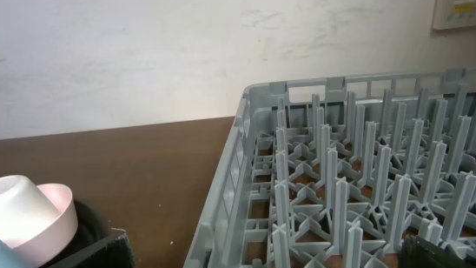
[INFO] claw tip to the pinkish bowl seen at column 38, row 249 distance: 31.2 cm
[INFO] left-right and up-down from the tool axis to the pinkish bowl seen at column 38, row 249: 23.5 cm to the left, 14.7 cm down
